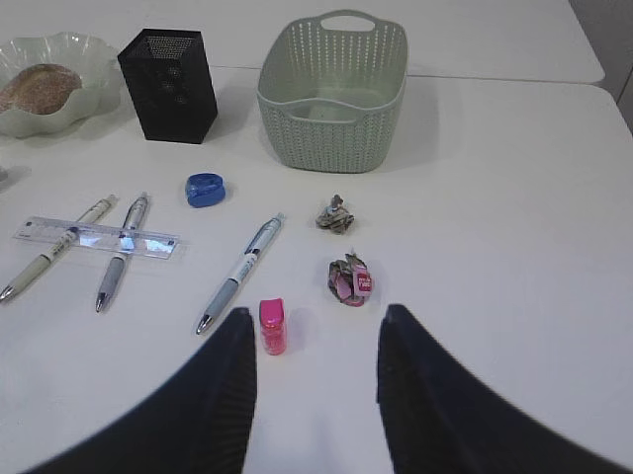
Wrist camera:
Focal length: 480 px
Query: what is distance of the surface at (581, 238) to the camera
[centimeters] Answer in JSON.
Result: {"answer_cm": 46.3}
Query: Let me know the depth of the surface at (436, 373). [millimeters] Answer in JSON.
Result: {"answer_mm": 85}
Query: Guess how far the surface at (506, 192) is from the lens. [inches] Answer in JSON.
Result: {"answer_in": 20.2}
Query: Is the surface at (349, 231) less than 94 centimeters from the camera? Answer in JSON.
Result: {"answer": true}
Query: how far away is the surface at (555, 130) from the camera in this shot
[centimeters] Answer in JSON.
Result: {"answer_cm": 58.6}
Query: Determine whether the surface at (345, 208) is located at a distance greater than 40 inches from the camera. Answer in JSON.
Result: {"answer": false}
